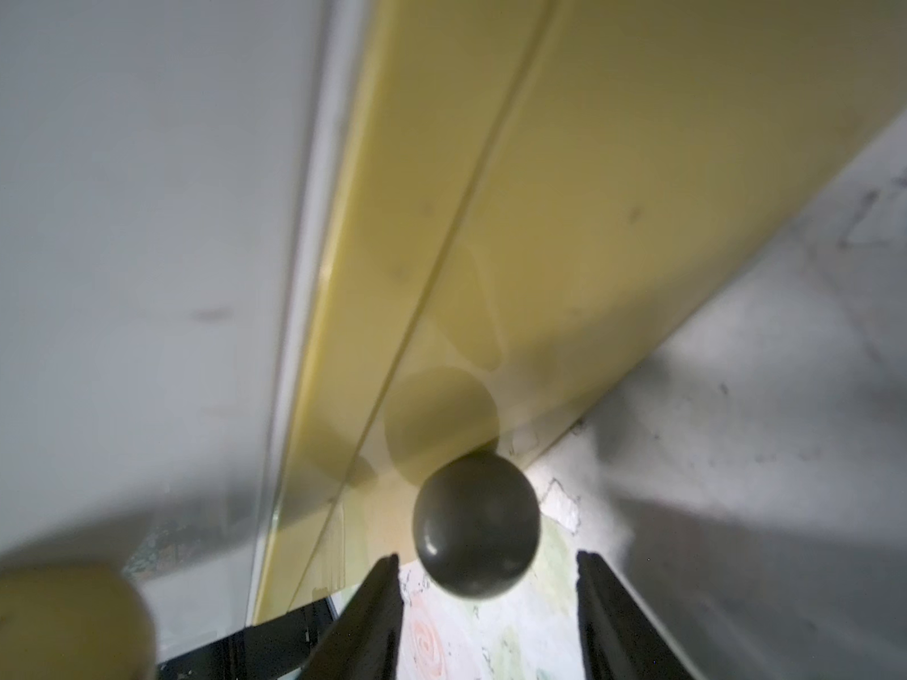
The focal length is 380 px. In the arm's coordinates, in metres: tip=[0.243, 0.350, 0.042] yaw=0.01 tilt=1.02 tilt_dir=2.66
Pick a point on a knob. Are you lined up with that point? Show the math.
Knob: pixel (476, 525)
Where the gripper would land, going straight down: (558, 536)
Gap right in the image ≈ 0.014 m (measured in the arm's xy plane; from this camera angle, the point appears left of the landing spot)
Gap up in the image ≈ 0.019 m
Image right, in the arm's axes = (cos(yaw), sin(yaw)) = (cos(0.01), sin(0.01)) = (1.000, 0.010)
Image up, in the arm's axes = (-sin(yaw), cos(yaw)) = (-0.010, 1.000)
Move = gap right · image right + gap up · image up = 0.014 · (1.000, 0.010) + 0.019 · (-0.010, 1.000) = (0.014, 0.019) m
New position = tip + move = (0.243, 0.350) + (0.014, 0.019) = (0.257, 0.369) m
Distance to move = √(0.014² + 0.019²) = 0.024 m
Lined up (within 0.02 m)? 0.024 ≥ 0.02, so no
